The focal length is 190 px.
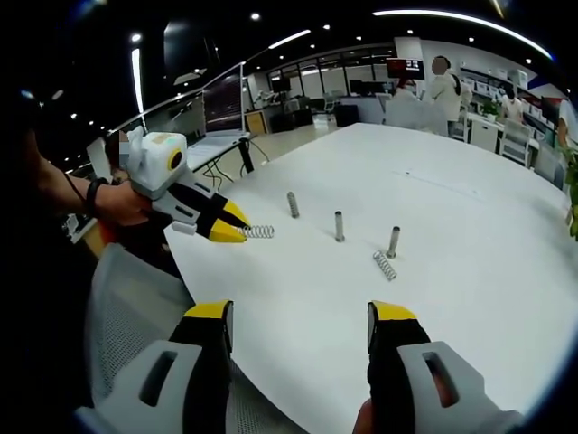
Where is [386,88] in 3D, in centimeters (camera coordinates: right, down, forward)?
(250.3, -370.1, 395.3)

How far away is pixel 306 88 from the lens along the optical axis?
4.849 meters

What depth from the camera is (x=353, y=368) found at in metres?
0.164

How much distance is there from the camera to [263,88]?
16.291ft

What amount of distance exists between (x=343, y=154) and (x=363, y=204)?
331mm

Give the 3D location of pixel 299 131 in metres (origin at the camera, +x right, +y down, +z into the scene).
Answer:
(0.078, -2.224, 4.402)

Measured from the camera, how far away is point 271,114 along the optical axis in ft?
15.075

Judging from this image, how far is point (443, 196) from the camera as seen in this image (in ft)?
1.181

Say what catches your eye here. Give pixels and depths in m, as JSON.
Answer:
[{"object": "loose spring", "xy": [383, 265], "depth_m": 0.267}]

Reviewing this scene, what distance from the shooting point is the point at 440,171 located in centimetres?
45.3

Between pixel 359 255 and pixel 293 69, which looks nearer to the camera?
pixel 359 255

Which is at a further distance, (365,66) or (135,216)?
(365,66)

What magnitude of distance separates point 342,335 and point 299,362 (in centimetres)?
6.2

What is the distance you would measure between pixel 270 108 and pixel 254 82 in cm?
151.4

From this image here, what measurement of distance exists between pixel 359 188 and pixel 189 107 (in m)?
6.359

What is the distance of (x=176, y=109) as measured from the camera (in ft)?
14.038

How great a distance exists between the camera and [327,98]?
14.974 feet

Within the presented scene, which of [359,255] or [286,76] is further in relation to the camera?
[286,76]
